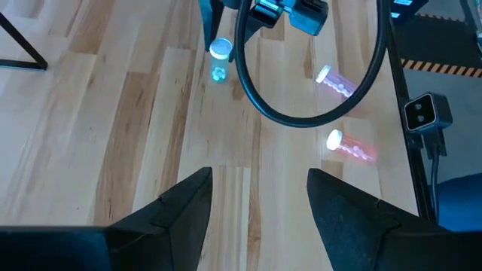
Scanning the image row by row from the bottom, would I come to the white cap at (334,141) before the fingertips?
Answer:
No.
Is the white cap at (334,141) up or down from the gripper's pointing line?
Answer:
Move the gripper down.
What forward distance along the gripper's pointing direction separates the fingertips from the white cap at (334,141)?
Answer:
That'd be 8.3in.
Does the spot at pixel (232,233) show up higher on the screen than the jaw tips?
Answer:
No.
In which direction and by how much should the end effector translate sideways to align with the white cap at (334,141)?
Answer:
For the white cap at (334,141): 4.4in right.
